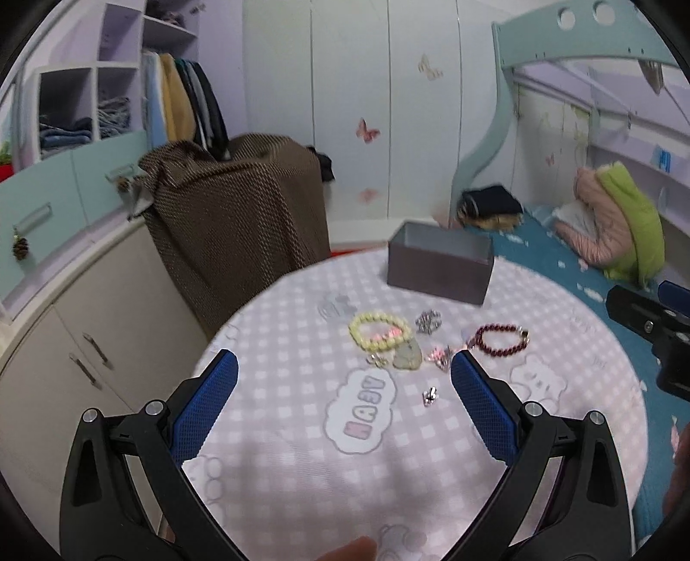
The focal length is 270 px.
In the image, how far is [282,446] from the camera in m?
0.188

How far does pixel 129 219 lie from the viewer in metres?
0.621

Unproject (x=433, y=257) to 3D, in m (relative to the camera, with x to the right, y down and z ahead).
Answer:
(0.112, -0.026, 0.325)

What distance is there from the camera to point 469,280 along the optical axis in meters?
0.315

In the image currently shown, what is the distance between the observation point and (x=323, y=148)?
4.178 ft

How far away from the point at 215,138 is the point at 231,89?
12.07 inches

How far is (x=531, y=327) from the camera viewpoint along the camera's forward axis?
28.1cm

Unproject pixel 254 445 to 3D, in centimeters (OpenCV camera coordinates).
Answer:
(-7.9, 14.6, 18.7)

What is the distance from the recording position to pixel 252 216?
0.665 m

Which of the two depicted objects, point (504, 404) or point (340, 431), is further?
point (340, 431)

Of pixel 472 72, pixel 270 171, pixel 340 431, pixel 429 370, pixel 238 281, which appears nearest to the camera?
pixel 340 431

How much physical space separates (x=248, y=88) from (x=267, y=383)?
4.654 feet

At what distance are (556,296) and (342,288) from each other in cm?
34.9

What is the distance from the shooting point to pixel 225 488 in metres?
0.148

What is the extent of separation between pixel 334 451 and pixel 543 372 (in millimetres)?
236

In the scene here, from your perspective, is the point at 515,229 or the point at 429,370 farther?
the point at 515,229

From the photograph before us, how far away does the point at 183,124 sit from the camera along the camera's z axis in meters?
0.761

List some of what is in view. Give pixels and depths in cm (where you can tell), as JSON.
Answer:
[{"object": "open grey box", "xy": [440, 268], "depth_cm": 32.8}, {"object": "silver clip", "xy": [428, 323], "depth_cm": 31.1}, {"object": "yellow bead bracelet", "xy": [380, 331]}, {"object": "pink checked cloth", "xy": [302, 466], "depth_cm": 17.2}, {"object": "dark red bead bracelet", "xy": [503, 340]}]
